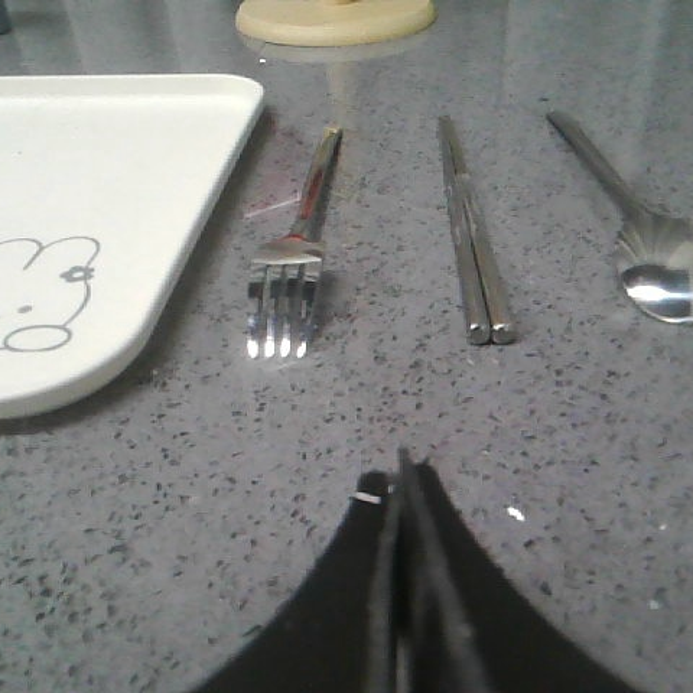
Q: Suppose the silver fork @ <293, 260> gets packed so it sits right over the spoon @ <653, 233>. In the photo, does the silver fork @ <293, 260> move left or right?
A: Right
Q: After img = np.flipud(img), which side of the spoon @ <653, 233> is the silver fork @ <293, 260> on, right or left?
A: Left
